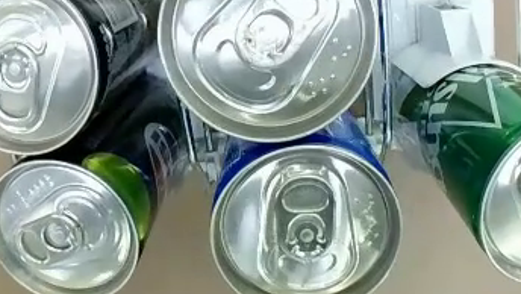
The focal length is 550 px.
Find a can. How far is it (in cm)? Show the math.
Position in the image: (268, 37)
Opposite edges: (158, 34), (376, 34)
Size in the image = 376 - 158 = 218 px
True size: about 5.1 cm
Distance = focal length * true size / size in the image = 550 * 5.1 / 218 = 12.9 cm
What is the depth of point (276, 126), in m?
0.13
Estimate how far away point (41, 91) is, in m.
0.15
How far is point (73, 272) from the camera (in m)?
0.17
